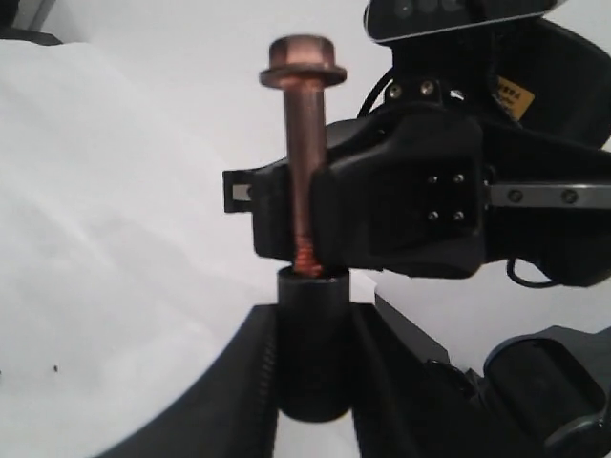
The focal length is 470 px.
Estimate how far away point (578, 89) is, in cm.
15.7
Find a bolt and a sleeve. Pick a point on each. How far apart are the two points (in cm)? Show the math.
Bolt: at (304, 162), depth ≈ 10.6 cm
Sleeve: at (310, 383), depth ≈ 10.2 cm
Offset in the image plane ≈ 4.8 cm
Depth offset = 10.6 − 10.2 = 0.4 cm
Straight-line distance = √(offset in the image plane² + depth offset²) = √(4.8² + 0.4²) = 4.8 cm
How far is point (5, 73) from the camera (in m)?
0.502
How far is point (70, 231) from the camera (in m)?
0.380
